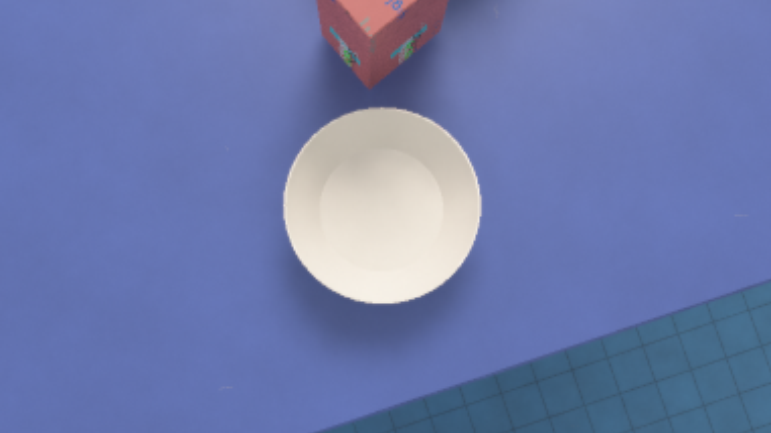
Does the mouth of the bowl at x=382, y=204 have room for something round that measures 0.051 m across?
yes
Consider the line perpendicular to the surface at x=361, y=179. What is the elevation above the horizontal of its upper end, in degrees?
90
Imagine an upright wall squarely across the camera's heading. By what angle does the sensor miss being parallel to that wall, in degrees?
85
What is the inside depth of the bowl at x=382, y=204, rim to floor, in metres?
0.031
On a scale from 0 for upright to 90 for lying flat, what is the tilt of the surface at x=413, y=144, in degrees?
34
